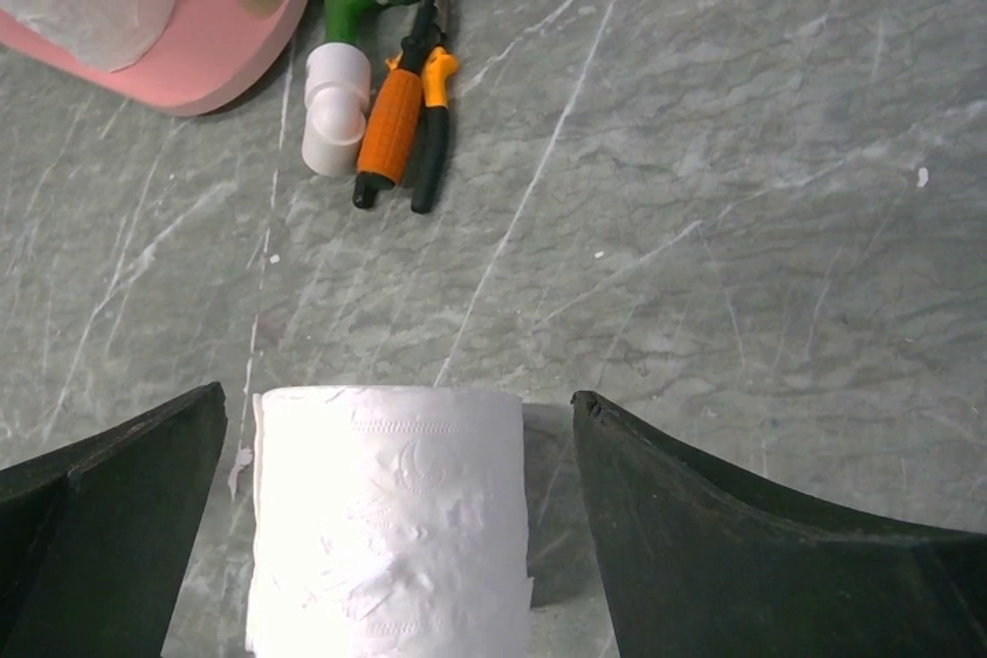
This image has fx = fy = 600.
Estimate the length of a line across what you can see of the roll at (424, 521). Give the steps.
Physical size ≈ 10.8 cm
Edges: (255, 521), (528, 521)
Size in the image = 528 − 255 = 273 px
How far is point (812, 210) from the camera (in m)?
0.25
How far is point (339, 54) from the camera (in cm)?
33.2
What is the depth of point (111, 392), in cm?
43.0
